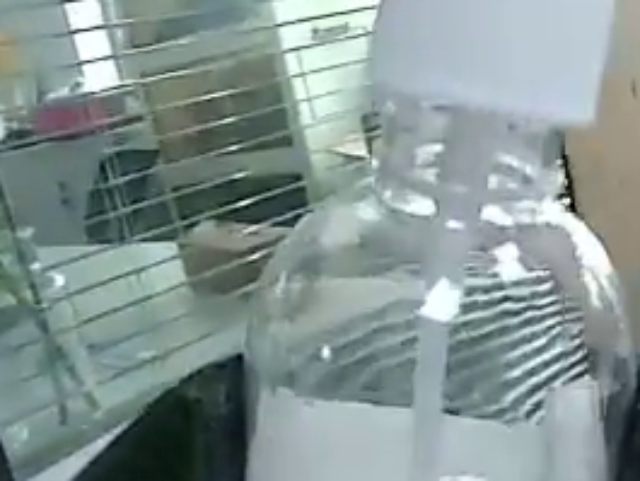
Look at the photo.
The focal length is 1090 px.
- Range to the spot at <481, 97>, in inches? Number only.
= 4.0
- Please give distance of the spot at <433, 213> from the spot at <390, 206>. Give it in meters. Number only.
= 0.005
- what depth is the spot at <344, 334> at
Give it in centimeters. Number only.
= 11.7
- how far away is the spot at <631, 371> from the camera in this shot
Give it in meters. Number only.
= 0.121
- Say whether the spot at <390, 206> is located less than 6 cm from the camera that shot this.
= No
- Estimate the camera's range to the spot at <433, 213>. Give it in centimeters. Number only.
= 11.1
